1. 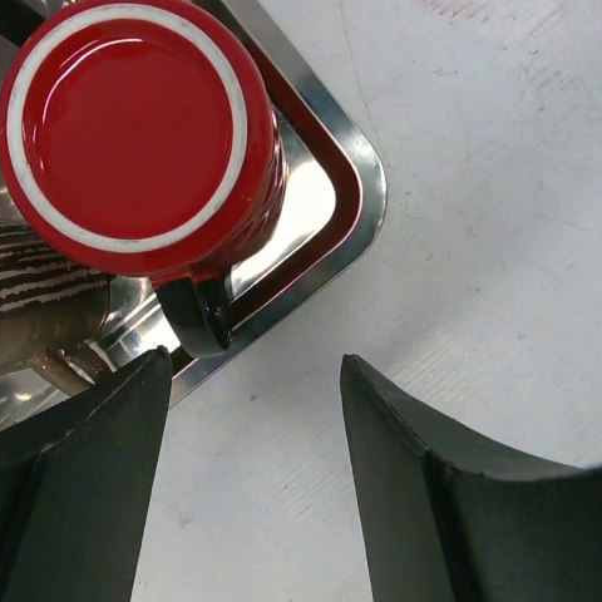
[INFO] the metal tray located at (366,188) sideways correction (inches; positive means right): 1.7
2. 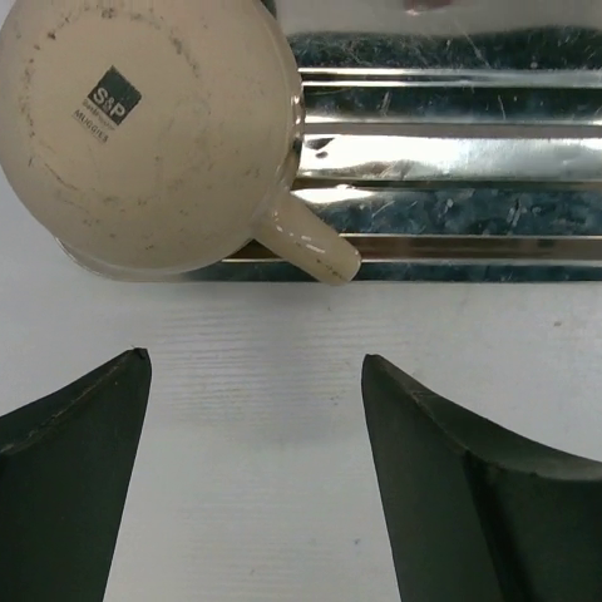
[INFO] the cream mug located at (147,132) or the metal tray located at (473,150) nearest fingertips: cream mug
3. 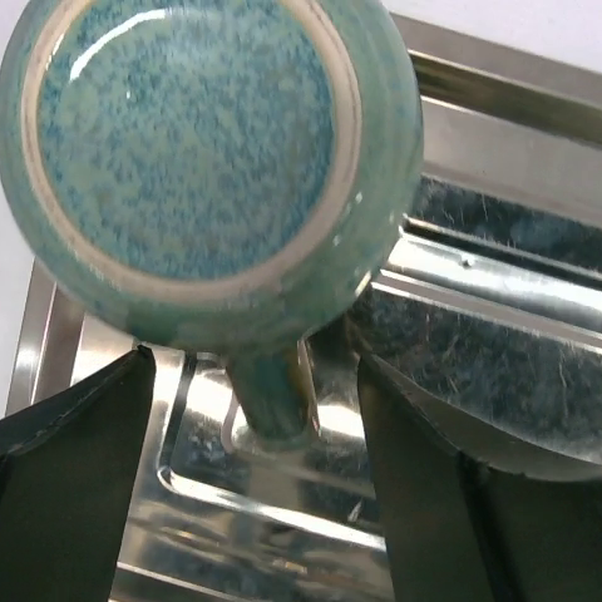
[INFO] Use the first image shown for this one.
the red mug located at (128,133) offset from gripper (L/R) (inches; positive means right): -1.5
